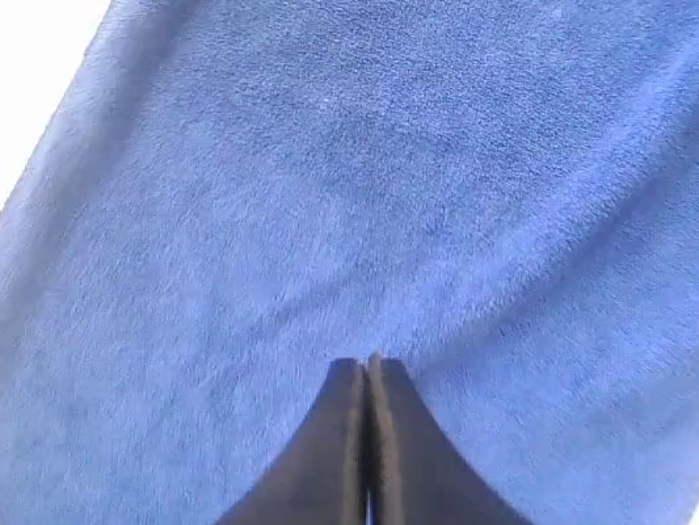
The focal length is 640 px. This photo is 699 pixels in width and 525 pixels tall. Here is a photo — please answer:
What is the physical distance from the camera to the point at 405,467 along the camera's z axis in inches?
3.20

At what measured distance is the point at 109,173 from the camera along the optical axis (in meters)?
0.243

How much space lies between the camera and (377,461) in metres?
0.090

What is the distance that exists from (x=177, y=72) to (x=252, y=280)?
8.2 cm

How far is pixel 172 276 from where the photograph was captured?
243 millimetres

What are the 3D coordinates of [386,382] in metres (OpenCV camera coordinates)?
(0.006, 0.019, 0.104)

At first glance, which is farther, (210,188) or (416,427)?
(210,188)

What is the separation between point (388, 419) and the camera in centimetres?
9.3

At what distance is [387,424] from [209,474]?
0.564ft

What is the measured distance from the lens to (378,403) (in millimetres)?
98

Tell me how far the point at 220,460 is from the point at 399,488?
0.594ft

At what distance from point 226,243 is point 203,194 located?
0.020m

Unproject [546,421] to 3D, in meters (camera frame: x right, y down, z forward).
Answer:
(0.068, 0.055, 0.227)

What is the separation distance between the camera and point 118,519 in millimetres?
249

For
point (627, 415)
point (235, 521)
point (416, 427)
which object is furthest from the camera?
point (627, 415)

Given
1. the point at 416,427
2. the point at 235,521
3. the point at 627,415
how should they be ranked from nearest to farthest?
the point at 235,521 → the point at 416,427 → the point at 627,415

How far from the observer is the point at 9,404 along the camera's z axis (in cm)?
25.9

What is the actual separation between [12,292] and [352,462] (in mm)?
220

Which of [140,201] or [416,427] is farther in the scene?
[140,201]

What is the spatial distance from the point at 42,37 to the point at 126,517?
0.187m

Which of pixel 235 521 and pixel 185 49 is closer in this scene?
pixel 235 521

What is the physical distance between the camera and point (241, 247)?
0.240 m

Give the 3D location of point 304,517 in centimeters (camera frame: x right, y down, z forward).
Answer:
(-0.5, 2.7, 7.1)
